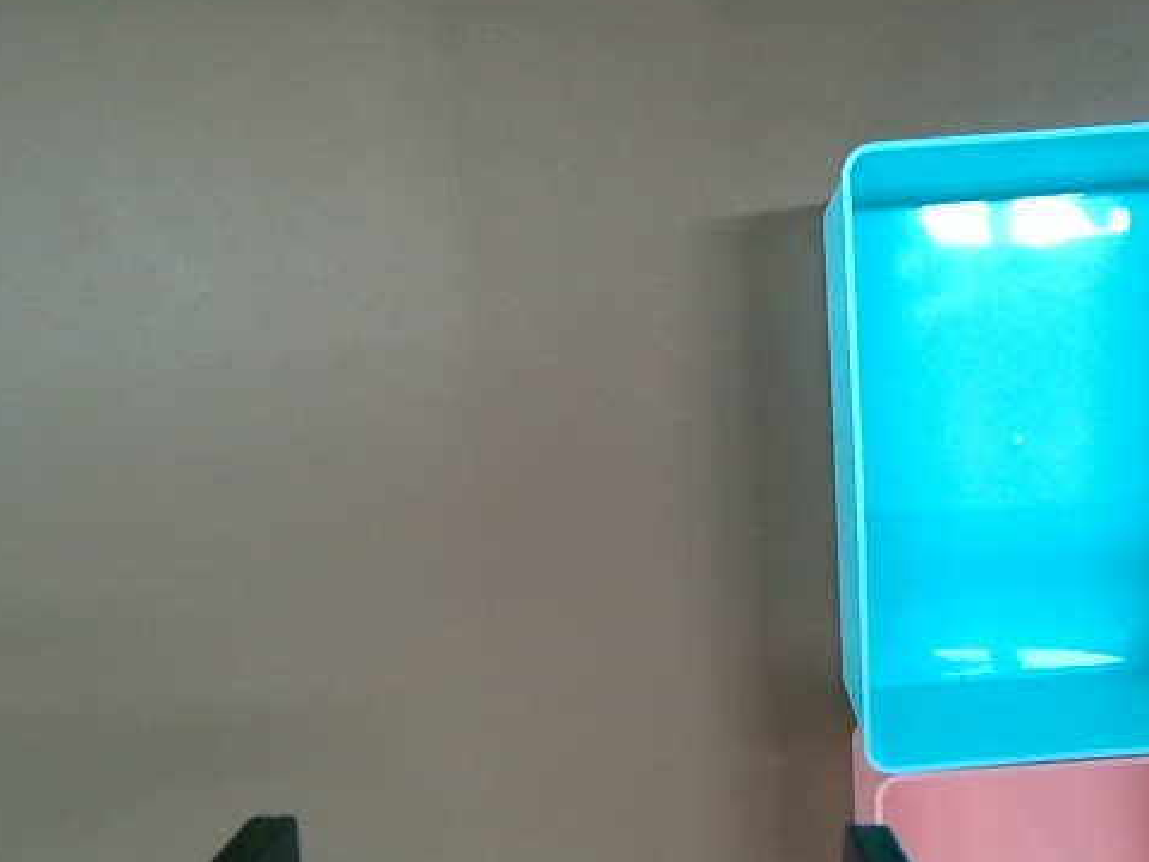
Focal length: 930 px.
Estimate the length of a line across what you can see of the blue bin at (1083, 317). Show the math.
Actual size: about 32.4 cm
Edges: (1081, 129), (1107, 756)
Size in the image = sqrt((1107 - 1081)^2 + (756 - 129)^2) = 628 px
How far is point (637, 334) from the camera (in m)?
0.553
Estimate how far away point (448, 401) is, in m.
0.560
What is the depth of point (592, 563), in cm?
57.5
